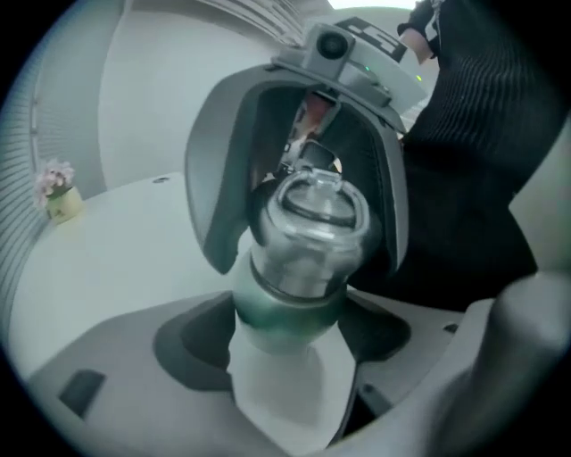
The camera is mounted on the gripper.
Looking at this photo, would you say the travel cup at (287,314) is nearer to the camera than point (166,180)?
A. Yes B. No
A. Yes

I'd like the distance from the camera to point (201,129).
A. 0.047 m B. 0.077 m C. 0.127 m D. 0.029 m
A. 0.047 m

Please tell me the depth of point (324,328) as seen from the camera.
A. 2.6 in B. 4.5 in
A. 2.6 in

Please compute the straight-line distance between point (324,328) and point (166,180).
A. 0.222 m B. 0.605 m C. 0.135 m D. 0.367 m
B. 0.605 m

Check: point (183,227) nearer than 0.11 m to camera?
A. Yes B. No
B. No

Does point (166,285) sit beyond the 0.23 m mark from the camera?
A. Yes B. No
B. No

